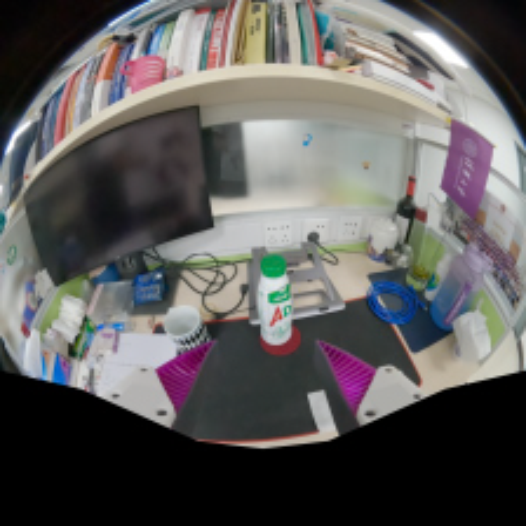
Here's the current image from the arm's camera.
What would the coordinates of the white cup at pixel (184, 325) be in the camera's reference frame (x right, y up, z backward), in centimeters?
Answer:
(-16.7, -13.2, -39.1)
quick one: x, y, z of the black monitor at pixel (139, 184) from the camera in centimeters? axes x right, y up, z backward.
Answer:
(-27.6, 17.2, -36.9)
Determine the 3D coordinates of the white bottle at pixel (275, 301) in the camera frame, defined as x right, y up, z backward, and express them in centimeters.
Answer:
(1.9, -6.5, -32.8)
